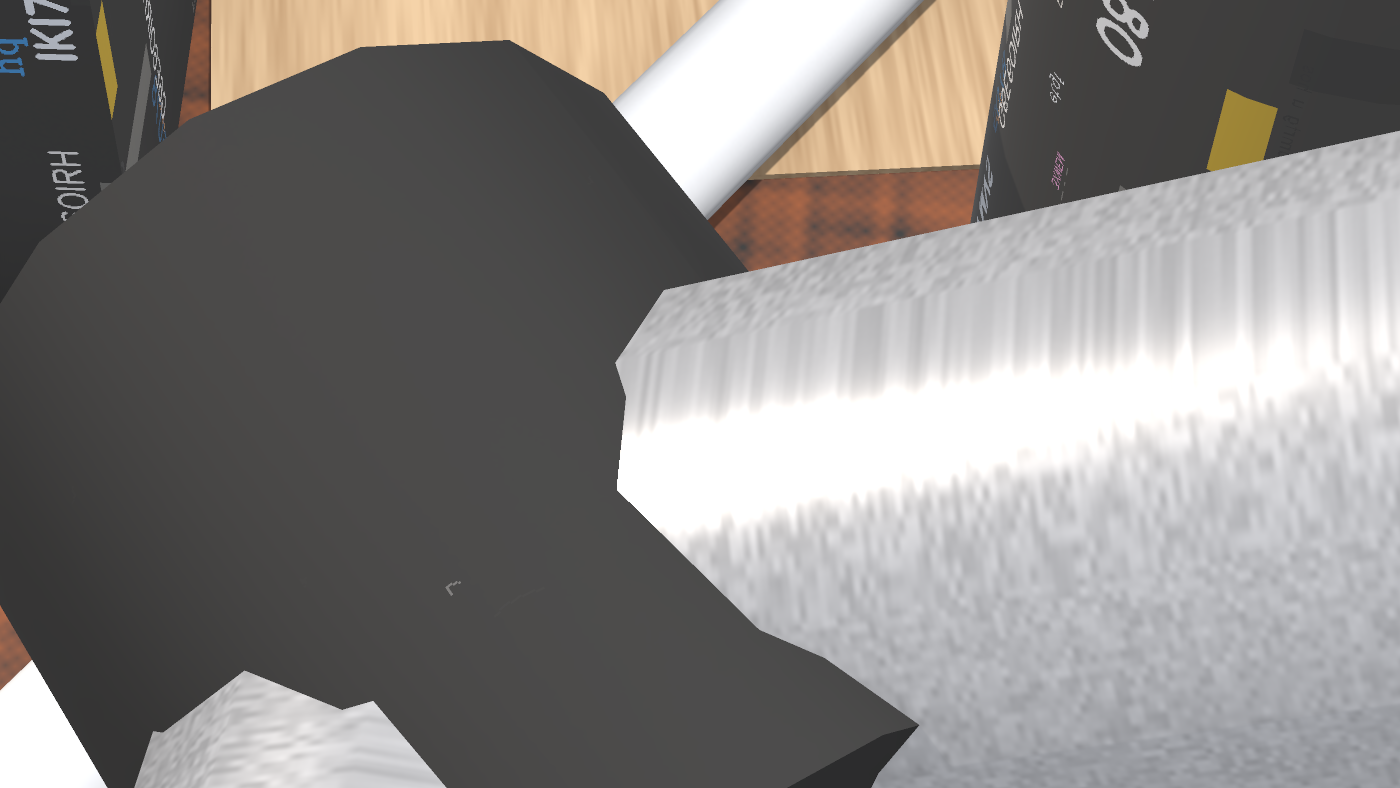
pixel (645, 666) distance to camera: 27 cm
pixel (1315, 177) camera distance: 27 cm
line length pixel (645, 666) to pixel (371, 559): 3 cm
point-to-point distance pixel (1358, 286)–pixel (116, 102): 25 cm
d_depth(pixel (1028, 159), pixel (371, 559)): 13 cm
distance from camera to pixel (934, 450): 27 cm
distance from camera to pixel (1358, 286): 26 cm
